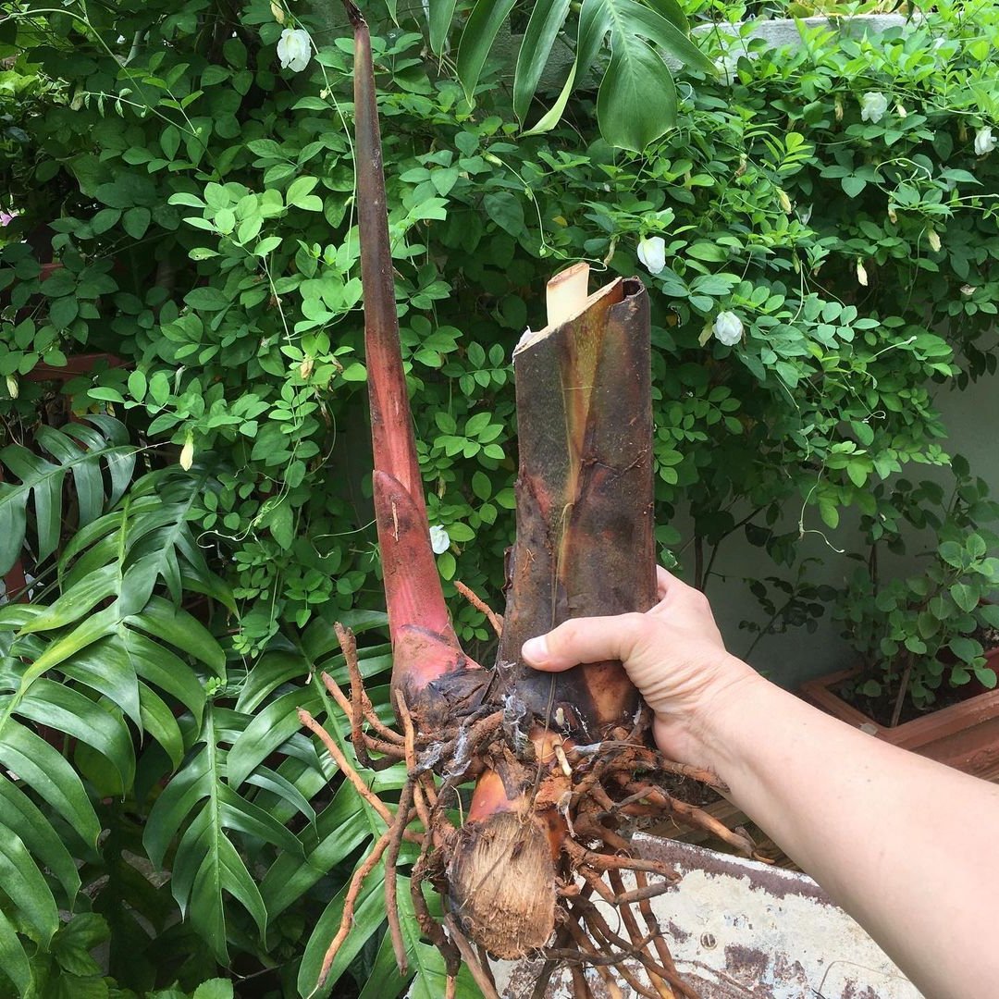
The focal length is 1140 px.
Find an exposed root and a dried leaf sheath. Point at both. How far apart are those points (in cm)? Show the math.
Exposed root: pixel (351, 906), depth: about 58.9 cm
Dried leaf sheath: pixel (582, 497), depth: about 60.6 cm
Offset across the image: about 24.2 cm
Depth offset = 60.6 - 58.9 = 1.7 cm
Distance = sqrt(offset across the image^2 + depth offset^2) = sqrt(24.2^2 + 1.7^2) = 24.3 cm
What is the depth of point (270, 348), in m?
0.84
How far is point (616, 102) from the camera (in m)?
0.64
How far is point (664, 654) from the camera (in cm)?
60.4
